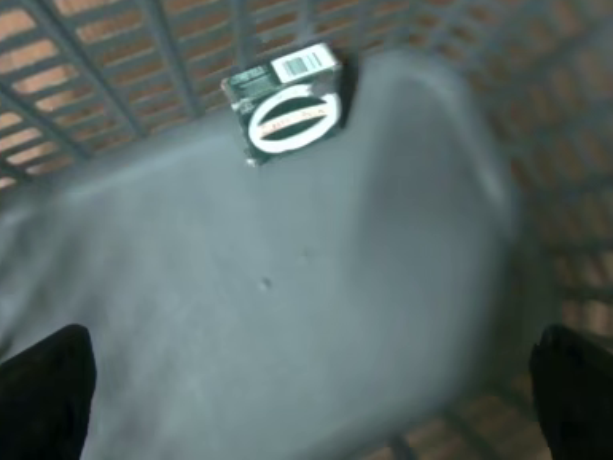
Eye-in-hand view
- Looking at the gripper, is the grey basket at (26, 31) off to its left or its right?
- Left, judging by the image.
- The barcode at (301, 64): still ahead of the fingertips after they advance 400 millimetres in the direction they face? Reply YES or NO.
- NO
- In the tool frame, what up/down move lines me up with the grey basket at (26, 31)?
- You'd move 37 millimetres up.
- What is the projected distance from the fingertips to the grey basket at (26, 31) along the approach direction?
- Close to 120 millimetres.
